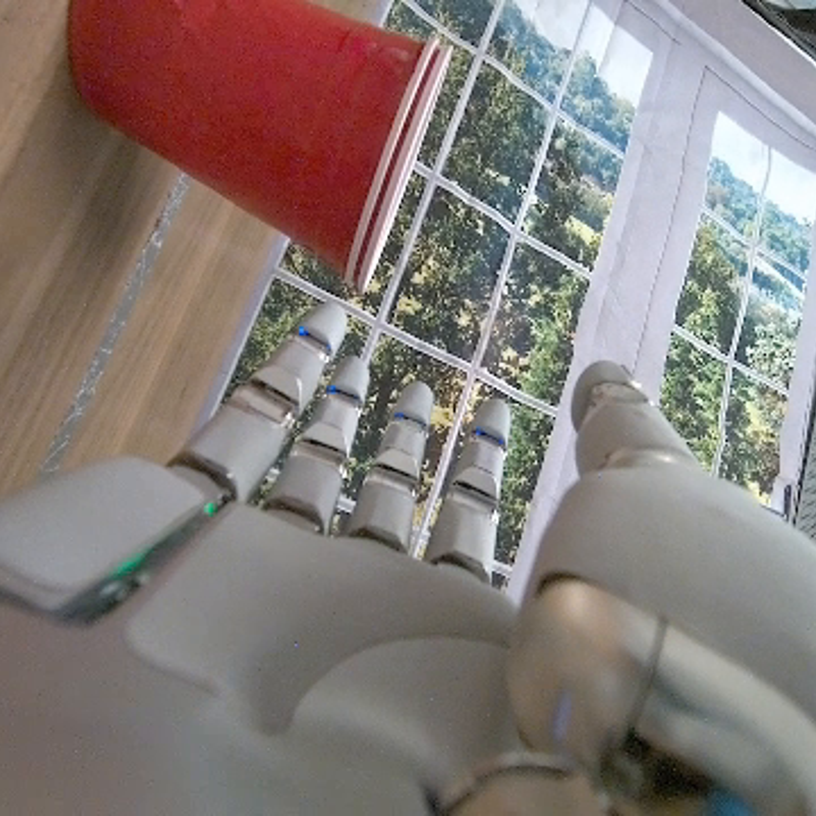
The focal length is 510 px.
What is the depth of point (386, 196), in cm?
18.8
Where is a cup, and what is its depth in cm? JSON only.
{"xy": [250, 103], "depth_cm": 18.2}
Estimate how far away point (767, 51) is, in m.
0.907
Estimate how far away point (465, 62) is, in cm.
69.5
